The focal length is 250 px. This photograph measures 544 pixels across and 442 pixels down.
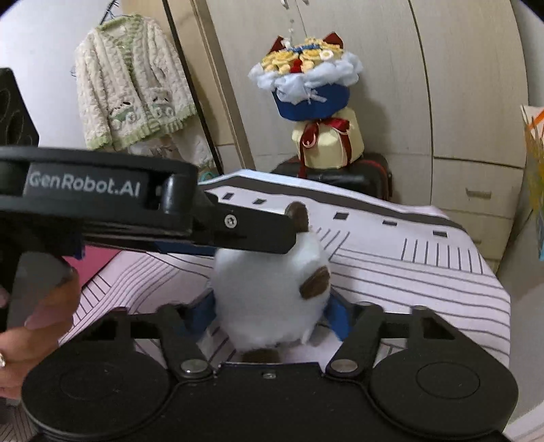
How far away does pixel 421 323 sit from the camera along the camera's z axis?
0.072m

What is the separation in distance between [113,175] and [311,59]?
1.876 feet

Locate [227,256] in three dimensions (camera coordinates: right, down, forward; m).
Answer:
(-0.020, 0.010, 0.119)

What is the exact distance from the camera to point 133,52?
78.2 centimetres

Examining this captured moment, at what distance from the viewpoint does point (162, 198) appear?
0.061 meters

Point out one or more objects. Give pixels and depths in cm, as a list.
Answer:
- black case [343, 173]: 63.6 cm
- knitted cardigan [132, 85]: 83.7 cm
- bouquet [306, 78]: 47.6 cm
- wardrobe [459, 102]: 49.7 cm
- toy [272, 292]: 11.5 cm

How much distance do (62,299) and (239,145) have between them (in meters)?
1.199

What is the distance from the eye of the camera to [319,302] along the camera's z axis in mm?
119

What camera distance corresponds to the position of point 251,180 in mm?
371

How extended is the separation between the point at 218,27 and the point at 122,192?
3.389 ft

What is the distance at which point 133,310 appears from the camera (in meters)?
0.195

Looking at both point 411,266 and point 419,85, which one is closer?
point 411,266

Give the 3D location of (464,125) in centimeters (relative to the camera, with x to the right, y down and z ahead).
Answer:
(57.6, -32.4, 52.7)

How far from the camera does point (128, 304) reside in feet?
0.669

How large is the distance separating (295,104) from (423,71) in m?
0.410

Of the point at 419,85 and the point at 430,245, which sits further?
the point at 419,85

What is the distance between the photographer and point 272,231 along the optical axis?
0.111 metres

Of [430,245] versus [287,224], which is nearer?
[287,224]
